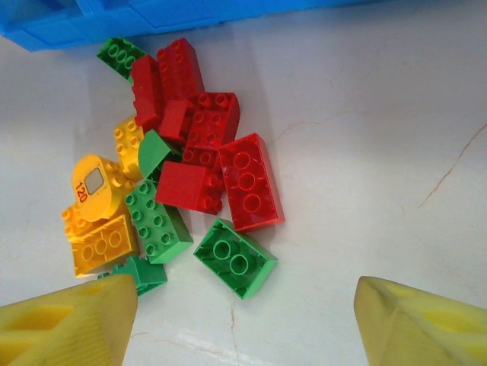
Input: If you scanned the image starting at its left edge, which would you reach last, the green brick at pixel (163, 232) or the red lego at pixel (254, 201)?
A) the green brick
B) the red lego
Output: B) the red lego
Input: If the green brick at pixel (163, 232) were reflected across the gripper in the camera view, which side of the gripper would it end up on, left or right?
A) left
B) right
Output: B) right
